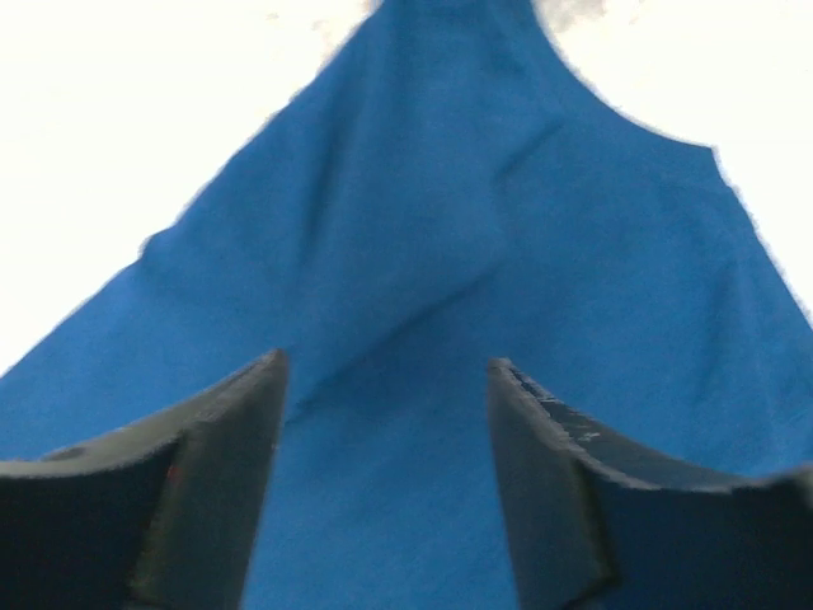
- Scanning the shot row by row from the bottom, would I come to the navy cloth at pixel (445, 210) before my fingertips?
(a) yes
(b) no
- (b) no
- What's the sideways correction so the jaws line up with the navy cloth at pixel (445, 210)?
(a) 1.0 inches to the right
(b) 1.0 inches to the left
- (a) 1.0 inches to the right
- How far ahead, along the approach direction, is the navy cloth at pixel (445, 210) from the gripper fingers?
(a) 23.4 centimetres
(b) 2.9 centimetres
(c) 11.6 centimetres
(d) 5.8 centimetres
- (c) 11.6 centimetres
